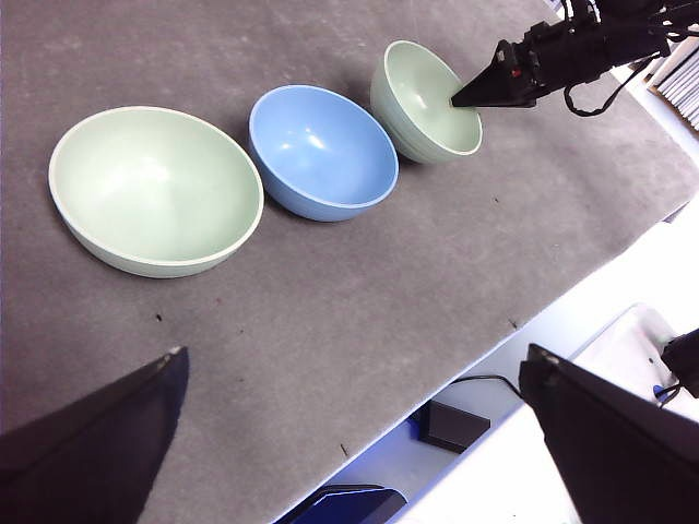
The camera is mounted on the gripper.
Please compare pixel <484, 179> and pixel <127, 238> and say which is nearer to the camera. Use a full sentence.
Out of pixel <484, 179> and pixel <127, 238>, closest to the camera is pixel <127, 238>.
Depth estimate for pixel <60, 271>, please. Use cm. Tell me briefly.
Along the camera's viewing axis, pixel <60, 271> is 33.9 centimeters out.
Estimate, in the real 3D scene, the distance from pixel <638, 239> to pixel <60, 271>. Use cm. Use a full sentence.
The real-world distance between pixel <638, 239> and pixel <60, 271> is approximately 66.2 centimeters.
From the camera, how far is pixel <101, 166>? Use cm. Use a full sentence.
From the viewpoint of this photo, pixel <101, 166> is 36.3 centimeters away.
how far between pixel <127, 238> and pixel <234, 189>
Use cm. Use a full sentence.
The segment joining pixel <127, 238> and pixel <234, 189> has a length of 8.6 centimeters.
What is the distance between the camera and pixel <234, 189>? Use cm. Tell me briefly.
The depth at pixel <234, 189> is 38.9 centimeters.
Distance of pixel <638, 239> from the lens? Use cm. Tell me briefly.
From the lens, pixel <638, 239> is about 66.4 centimeters away.
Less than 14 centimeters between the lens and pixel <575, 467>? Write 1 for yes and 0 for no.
1
